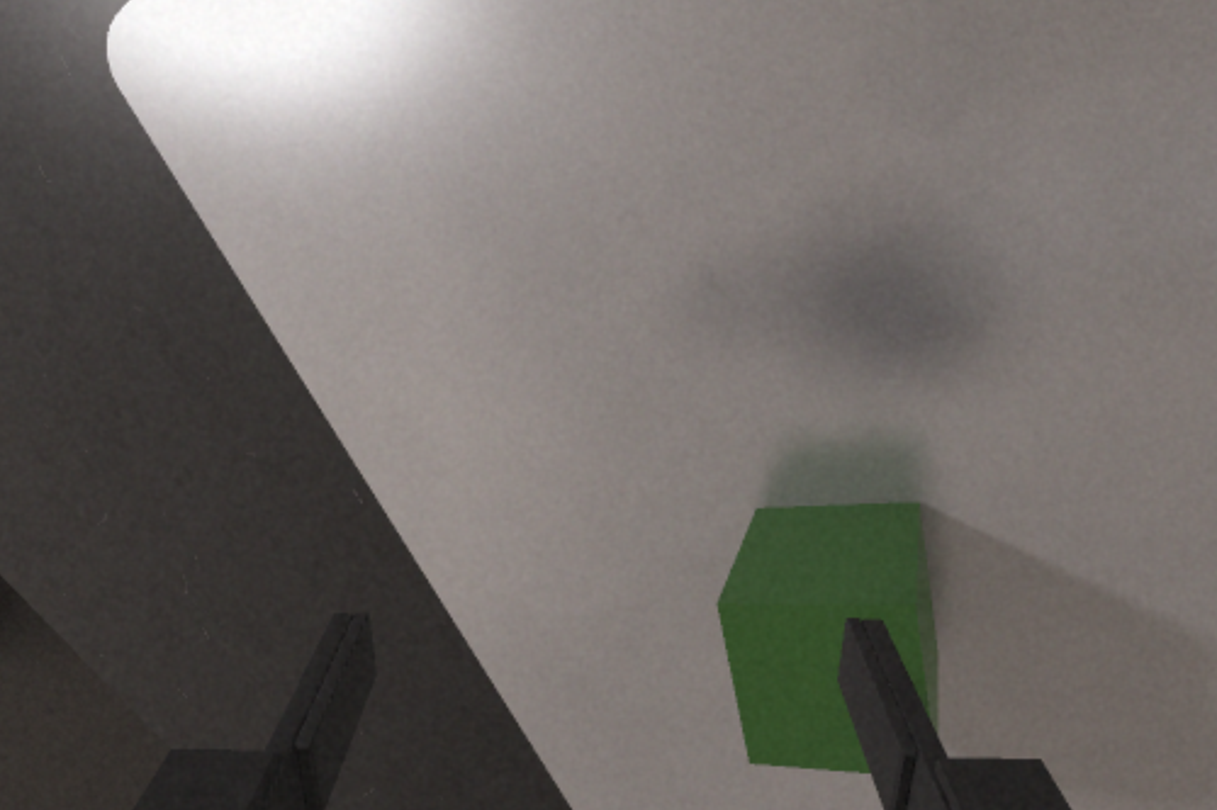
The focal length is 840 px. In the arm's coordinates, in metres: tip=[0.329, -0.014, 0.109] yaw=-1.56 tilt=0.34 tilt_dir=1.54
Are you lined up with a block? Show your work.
Block: at (804, 614)
Going straight down, the gripper lands at: (728, 434)
Offset right in the image ~ 0.029 m
Offset up in the image ~ -0.018 m
Image right, in the arm's axes = (cos(yaw), sin(yaw)) = (cos(-1.56), sin(-1.56)) = (0.011, -1.000)
Image up, in the arm's axes = (-sin(yaw), cos(yaw)) = (1.000, 0.011)
Move = offset right * image right + offset up * image up = 0.029 * (0.011, -1.000) + (-0.018) * (1.000, 0.011) = (-0.018, -0.029) m
Target = tip + move = (0.329, -0.014) + (-0.018, -0.029) = (0.311, -0.043) m
Distance to move = sqrt((-0.018)**2 + (-0.029)**2) = 0.034 m
Lined up (within 0.02 m)? 0.034 >= 0.02, so no
